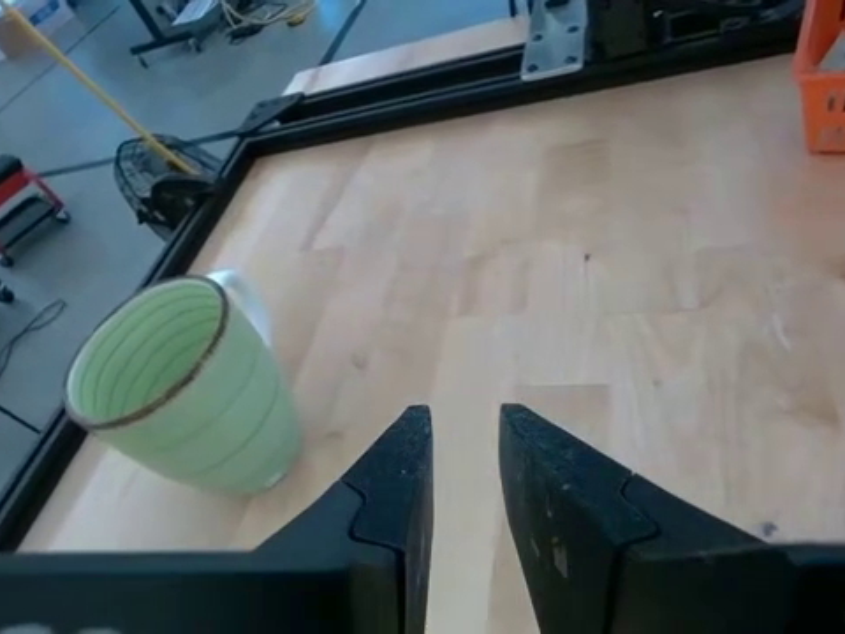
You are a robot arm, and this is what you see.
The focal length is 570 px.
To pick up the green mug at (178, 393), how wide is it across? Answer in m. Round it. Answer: 0.09 m.
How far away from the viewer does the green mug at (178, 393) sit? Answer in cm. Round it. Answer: 23 cm.
